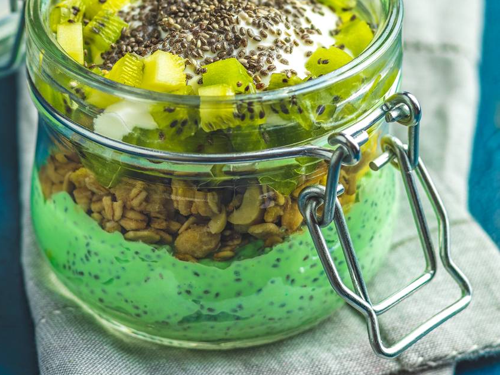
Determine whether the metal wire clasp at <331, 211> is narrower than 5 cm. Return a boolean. true
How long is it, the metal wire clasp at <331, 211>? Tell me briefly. Physically, the metal wire clasp at <331, 211> is about 5.8 cm in length.
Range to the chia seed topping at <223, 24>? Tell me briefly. The chia seed topping at <223, 24> appears at a camera distance of 40.2 cm.
